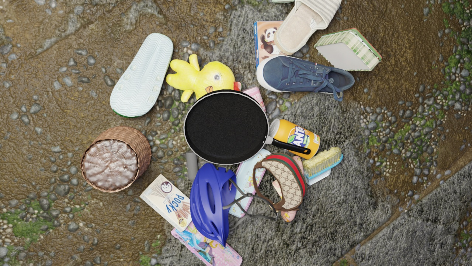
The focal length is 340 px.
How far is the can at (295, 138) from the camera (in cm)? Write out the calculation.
Opposite edges: (269, 127), (318, 149)
Real span across the line of sight ≈ 15.6 cm
Span in pixels = √((318 - 269)² + (149 - 127)²) = 54 px
Distance from the camera = focal length × real span / span in pixels = 340 × 15.6 / 54 = 98.2 cm
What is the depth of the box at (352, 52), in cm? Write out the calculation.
Opposite edges: (331, 33), (369, 71)
Real span across the line of sight ≈ 14.7 cm
Span in pixels = √((369 - 331)² + (71 - 33)²) = 54 px
Distance from the camera = focal length × real span / span in pixels = 340 × 14.7 / 54 = 92.6 cm
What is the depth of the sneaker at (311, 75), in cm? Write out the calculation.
Opposite edges: (256, 70), (353, 84)
Real span across the line of sight ≈ 26.9 cm
Span in pixels = √((353 - 256)² + (84 - 70)²) = 98 px
Distance from the camera = focal length × real span / span in pixels = 340 × 26.9 / 98 = 93.3 cm
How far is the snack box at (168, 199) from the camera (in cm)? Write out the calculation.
Opposite edges: (149, 184), (191, 221)
Real span across the line of sight ≈ 15.1 cm
Span in pixels = √((191 - 149)² + (221 - 184)²) = 56 px
Distance from the camera = focal length × real span / span in pixels = 340 × 15.1 / 56 = 91.7 cm
